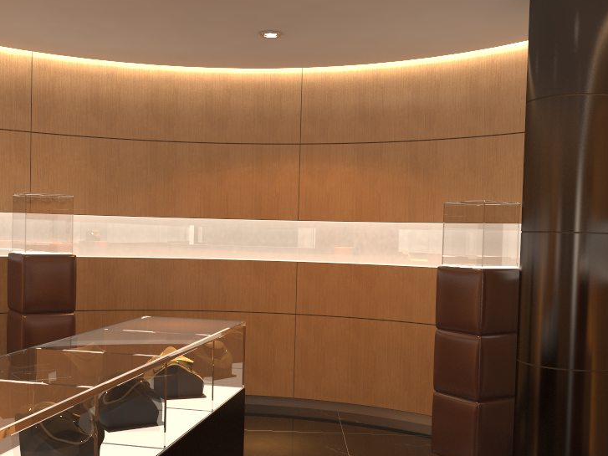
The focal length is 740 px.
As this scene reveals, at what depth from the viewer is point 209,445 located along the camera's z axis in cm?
346

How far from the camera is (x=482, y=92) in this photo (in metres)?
6.50

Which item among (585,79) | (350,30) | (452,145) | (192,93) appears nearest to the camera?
(585,79)

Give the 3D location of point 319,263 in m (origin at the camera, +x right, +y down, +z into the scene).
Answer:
(0.15, 0.35, 7.22)

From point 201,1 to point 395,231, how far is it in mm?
2856

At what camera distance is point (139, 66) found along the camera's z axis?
284 inches

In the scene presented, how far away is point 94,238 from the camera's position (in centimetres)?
706

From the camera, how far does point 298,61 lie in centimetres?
693

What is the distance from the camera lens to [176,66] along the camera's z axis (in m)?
7.29

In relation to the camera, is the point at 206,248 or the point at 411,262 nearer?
the point at 411,262

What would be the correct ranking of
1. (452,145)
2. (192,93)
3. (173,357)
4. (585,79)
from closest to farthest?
(173,357) < (585,79) < (452,145) < (192,93)

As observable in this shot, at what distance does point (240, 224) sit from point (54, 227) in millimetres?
1910

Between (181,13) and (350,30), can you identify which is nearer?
(181,13)

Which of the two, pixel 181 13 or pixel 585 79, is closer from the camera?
pixel 585 79

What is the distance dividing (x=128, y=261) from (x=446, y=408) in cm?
335

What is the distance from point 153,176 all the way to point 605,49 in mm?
4254

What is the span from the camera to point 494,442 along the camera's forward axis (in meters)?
5.52

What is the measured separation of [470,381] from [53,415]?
4020 mm

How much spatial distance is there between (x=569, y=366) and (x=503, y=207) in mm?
1444

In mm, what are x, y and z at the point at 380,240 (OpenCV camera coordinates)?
(720, 120, 7017)

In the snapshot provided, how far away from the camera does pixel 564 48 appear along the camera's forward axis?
15.2ft

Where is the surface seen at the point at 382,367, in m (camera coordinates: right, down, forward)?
(0.74, 1.32, 6.98)

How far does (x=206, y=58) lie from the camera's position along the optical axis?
22.5 ft
